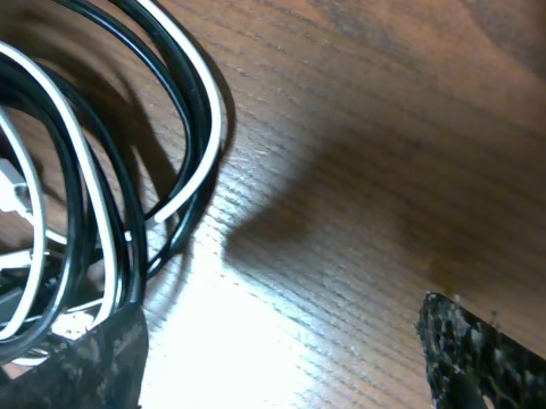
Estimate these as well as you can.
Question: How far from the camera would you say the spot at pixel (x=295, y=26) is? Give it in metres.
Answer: roughly 0.10 m

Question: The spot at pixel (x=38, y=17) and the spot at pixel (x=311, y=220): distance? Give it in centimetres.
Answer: roughly 11 cm

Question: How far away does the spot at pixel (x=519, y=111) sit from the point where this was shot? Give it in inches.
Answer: roughly 4 in

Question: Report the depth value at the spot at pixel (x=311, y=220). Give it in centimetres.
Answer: roughly 11 cm

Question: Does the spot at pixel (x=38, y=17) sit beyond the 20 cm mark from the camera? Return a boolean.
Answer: false

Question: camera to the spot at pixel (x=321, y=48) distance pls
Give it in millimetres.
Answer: roughly 102 mm

